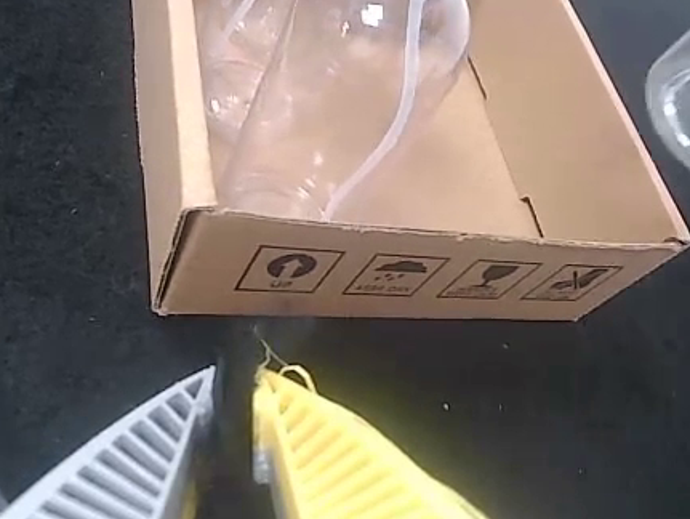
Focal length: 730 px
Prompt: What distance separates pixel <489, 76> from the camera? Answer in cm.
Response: About 31.1cm from the camera.

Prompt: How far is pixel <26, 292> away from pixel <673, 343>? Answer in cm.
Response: 22.9cm or so.

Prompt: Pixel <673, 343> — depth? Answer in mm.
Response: That's 282mm.

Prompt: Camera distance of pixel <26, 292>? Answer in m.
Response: 0.191m or so.

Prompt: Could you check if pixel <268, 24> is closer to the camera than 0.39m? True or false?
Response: True

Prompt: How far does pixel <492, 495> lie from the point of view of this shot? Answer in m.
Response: 0.217m from the camera.

